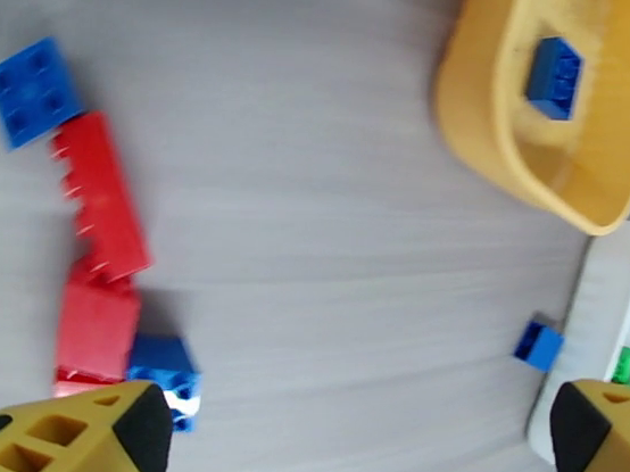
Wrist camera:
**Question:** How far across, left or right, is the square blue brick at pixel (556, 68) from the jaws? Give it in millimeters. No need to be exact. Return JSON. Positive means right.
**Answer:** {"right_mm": 139}

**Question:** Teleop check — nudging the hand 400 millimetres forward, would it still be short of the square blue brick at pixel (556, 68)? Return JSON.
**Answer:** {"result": false}

